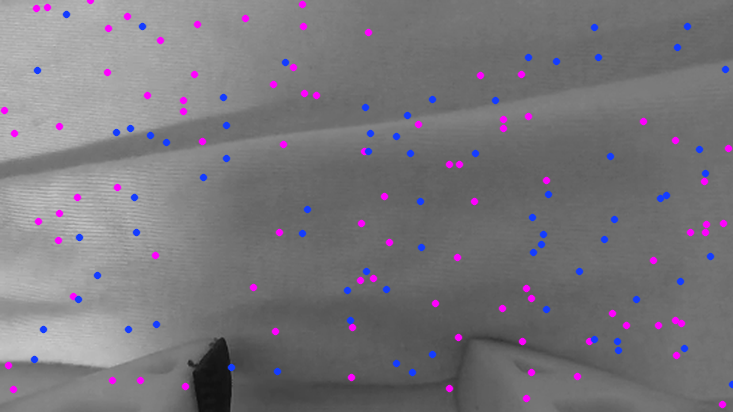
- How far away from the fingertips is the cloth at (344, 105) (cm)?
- roughly 4.6 centimetres
